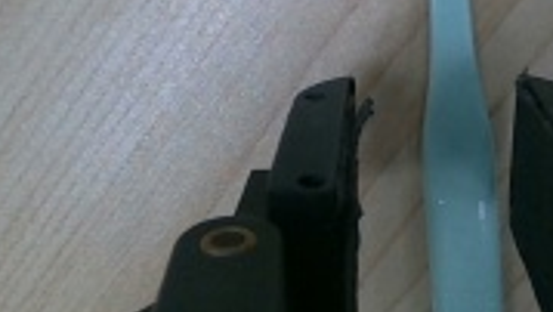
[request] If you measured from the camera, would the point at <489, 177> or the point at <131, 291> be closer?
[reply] The point at <489, 177>.
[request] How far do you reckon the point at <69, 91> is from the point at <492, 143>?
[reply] Approx. 8 cm.
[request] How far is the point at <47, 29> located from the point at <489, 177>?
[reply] Approx. 8 cm.
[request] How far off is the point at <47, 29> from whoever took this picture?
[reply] Approx. 12 cm.
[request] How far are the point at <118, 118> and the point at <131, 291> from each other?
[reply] Approx. 4 cm.
